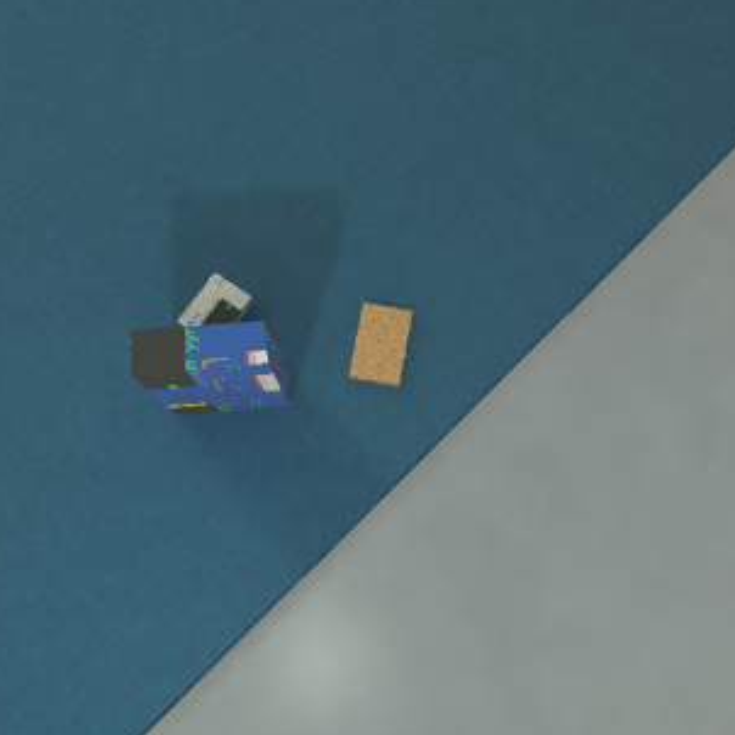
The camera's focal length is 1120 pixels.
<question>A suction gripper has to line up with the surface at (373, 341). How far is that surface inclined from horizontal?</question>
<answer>0 deg</answer>
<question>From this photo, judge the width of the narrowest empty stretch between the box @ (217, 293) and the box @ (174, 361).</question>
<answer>2.4 cm</answer>
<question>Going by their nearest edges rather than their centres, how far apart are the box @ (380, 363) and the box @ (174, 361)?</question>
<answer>5.9 cm</answer>
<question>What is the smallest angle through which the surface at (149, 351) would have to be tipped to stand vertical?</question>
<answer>90 deg</answer>
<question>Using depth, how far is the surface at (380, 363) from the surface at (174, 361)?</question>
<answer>24.3 cm</answer>
